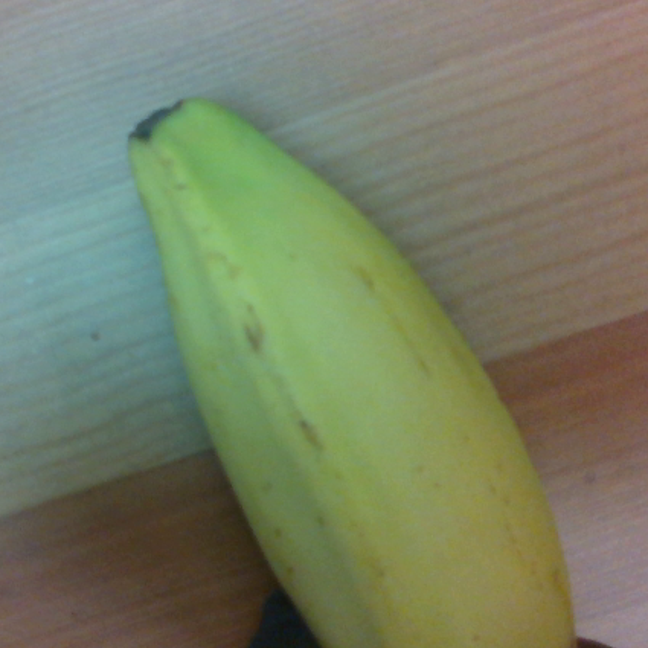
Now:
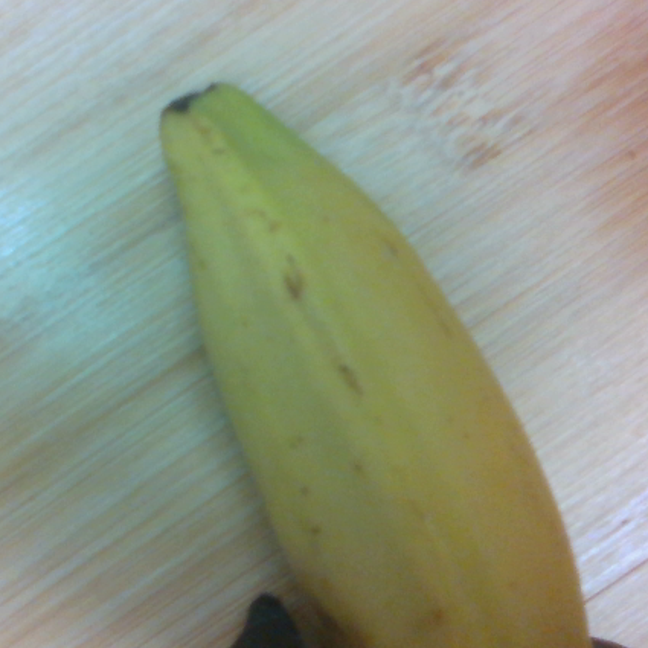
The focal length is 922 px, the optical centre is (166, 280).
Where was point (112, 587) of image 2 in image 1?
out of view
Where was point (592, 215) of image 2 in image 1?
out of view
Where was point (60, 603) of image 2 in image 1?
out of view
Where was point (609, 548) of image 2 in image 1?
out of view
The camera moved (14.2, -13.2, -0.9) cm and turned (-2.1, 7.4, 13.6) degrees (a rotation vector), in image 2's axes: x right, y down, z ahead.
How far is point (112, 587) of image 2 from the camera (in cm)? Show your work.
Match in image 1: out of view, so can't triangulate
Depth by eye ≈ 14.6 cm
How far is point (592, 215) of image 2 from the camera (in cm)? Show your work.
Match in image 1: out of view, so can't triangulate
Depth by eye ≈ 14.6 cm
